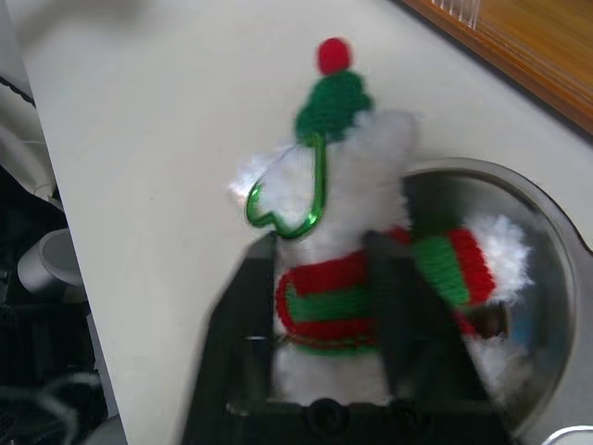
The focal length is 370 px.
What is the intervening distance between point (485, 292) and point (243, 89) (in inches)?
8.03

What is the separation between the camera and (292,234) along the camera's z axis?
0.107 meters

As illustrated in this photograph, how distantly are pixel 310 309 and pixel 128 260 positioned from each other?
6.57 inches

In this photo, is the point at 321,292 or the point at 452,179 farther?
the point at 452,179

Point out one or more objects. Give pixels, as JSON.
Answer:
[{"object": "steel bowl", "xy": [546, 305]}]

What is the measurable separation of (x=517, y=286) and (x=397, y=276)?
0.092 meters

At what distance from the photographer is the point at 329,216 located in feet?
0.344

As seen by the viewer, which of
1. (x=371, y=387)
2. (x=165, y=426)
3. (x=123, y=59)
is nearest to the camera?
(x=371, y=387)

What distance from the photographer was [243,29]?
0.286m

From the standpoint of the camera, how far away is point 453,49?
23.2 cm

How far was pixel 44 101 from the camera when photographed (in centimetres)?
31.1

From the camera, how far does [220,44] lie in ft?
0.939

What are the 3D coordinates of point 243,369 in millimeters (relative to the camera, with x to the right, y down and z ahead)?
(-9, 28, 69)

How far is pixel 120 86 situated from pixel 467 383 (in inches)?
12.47

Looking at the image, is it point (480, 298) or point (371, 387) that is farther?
point (480, 298)

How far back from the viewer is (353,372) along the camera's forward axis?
4.17 inches

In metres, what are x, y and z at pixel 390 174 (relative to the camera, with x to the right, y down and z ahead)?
(0.029, -0.014, 0.109)

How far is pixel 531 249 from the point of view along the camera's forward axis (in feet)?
0.474
